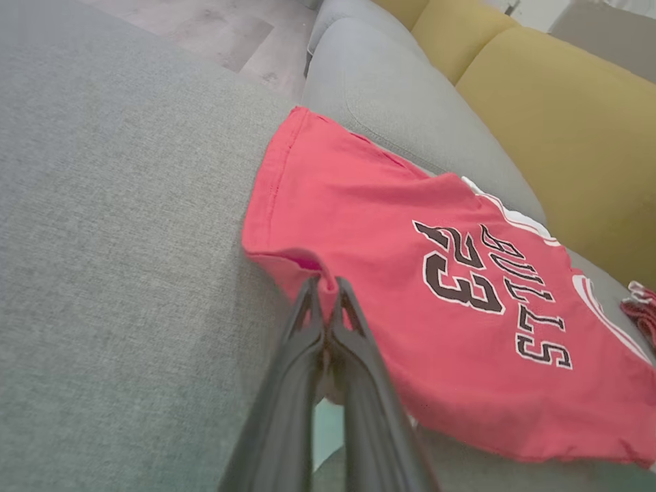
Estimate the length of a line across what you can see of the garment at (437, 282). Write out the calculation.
True size: about 35.0 cm
Edge pixels: (279, 128), (622, 462)
Apparent size = sqrt((622 - 279)^2 + (462 - 128)^2) = 479 px
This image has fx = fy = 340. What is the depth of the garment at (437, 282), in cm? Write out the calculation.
Depth = focal length * true size / apparent size = 340 * 35.0 / 479 = 24.8 cm
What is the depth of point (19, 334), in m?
0.125
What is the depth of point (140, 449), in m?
0.123
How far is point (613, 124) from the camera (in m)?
0.743
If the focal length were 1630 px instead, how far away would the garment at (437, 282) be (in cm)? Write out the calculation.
Depth = focal length * true size / apparent size = 1630 * 35.0 / 479 = 119.1 cm
